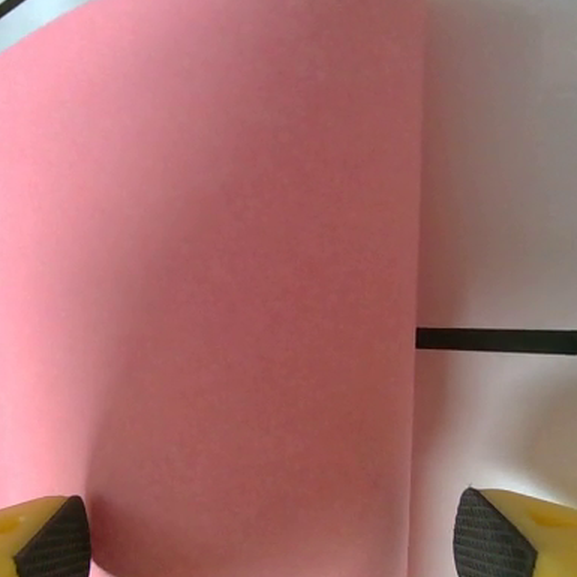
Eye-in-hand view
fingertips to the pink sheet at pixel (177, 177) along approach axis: 1.3 cm
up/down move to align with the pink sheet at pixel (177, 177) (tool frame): 5.1 cm up
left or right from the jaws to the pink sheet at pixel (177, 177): Left
